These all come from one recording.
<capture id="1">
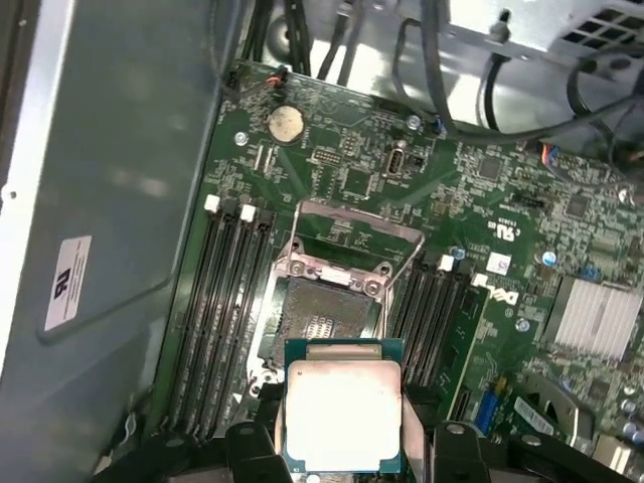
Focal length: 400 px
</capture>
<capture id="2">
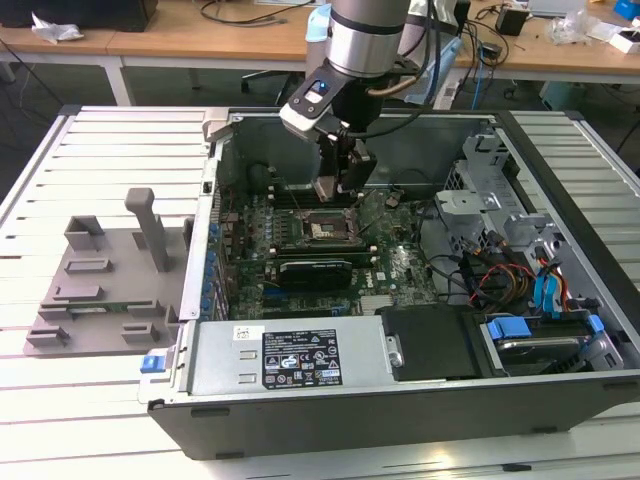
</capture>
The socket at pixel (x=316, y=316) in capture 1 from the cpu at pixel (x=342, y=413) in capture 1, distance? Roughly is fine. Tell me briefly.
Looks like 4 inches.
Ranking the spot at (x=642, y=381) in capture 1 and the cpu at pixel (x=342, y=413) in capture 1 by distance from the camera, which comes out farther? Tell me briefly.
the spot at (x=642, y=381) in capture 1
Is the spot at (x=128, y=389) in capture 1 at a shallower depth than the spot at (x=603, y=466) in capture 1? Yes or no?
No.
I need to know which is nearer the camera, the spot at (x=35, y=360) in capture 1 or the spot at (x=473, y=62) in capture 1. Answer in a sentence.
The spot at (x=35, y=360) in capture 1 is nearer the lens.
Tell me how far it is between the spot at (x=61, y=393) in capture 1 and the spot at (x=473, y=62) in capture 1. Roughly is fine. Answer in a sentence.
I'd say 11 inches.
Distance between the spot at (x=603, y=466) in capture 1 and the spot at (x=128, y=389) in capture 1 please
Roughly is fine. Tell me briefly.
~9 inches
